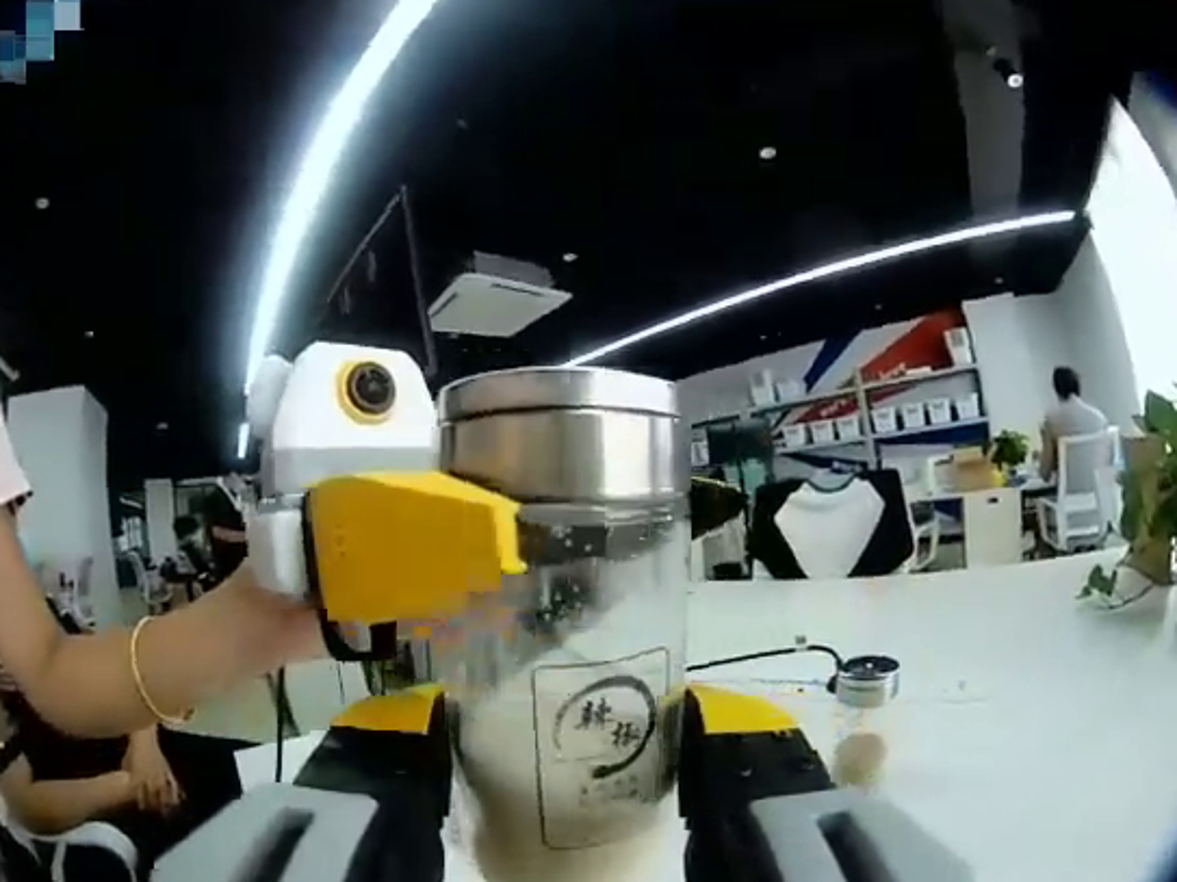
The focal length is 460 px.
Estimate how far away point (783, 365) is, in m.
4.945
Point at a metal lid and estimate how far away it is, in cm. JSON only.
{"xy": [519, 388], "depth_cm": 8.1}
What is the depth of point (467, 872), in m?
0.261
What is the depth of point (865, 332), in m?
4.142
